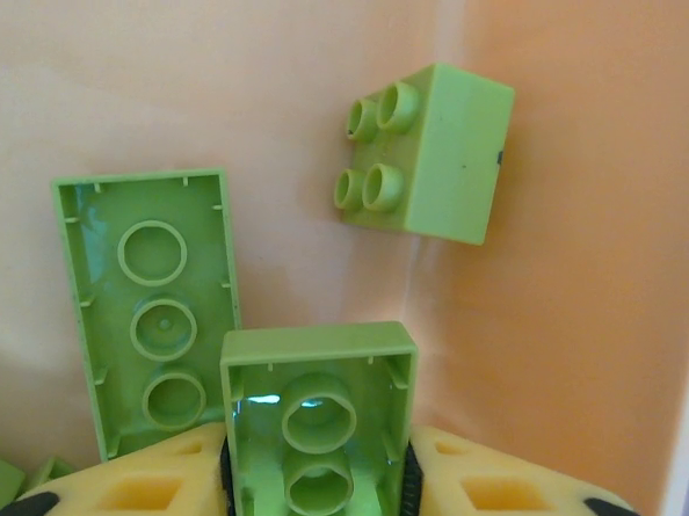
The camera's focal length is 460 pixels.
* **fingertip offset to the orange bin seen at 573,349:** 5cm right / 2cm up / 0cm forward
* **the green lego seen at 318,372 depth (from camera):** 8cm
